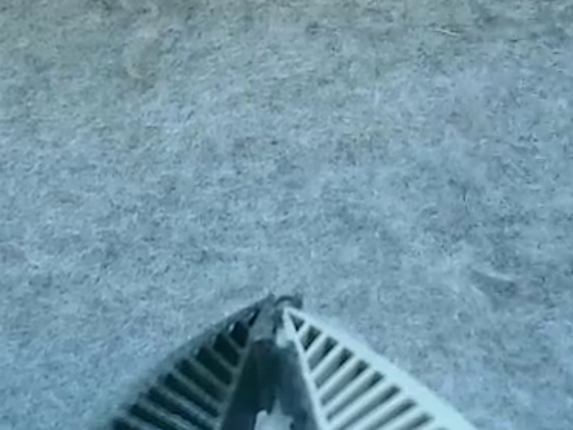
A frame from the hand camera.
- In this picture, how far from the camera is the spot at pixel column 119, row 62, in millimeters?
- 272 millimeters
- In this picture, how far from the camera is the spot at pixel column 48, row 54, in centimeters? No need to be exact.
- 28 centimeters
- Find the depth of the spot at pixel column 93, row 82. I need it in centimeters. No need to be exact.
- 27 centimeters
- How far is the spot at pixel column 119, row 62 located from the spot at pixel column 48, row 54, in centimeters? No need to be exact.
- 3 centimeters
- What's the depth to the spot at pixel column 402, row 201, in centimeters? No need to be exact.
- 23 centimeters
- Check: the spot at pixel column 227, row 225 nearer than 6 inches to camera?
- no
